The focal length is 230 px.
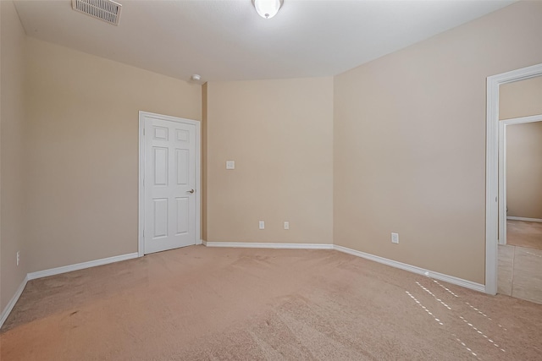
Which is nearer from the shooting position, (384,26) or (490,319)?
(490,319)

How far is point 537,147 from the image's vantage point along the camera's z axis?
527 cm

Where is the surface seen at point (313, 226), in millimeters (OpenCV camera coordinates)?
(674, 721, 3646)

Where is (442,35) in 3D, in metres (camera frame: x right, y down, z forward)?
(1.83, -1.55, 2.47)

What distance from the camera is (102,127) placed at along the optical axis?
3000mm

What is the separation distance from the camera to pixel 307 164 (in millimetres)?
3646

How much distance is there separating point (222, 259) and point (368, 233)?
2032 millimetres

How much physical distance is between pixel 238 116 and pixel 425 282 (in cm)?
332

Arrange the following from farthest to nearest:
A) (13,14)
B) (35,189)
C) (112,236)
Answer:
(112,236) > (35,189) > (13,14)

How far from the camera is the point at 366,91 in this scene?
10.5 ft

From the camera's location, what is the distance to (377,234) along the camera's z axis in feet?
10.1

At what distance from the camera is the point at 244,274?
105 inches

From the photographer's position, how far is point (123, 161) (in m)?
3.16

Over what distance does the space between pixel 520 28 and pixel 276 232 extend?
136 inches

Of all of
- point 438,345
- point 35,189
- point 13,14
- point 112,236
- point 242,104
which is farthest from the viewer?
point 242,104

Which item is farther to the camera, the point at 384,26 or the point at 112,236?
the point at 112,236

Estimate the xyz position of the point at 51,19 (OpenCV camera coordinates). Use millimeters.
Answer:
(-2149, -1574, 2262)

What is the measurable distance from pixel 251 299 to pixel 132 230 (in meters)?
2.14

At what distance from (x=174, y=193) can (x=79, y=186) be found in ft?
3.85

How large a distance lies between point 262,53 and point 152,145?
2036mm

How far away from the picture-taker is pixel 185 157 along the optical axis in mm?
3770

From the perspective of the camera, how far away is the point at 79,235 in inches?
112

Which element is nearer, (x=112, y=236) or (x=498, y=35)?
(x=498, y=35)
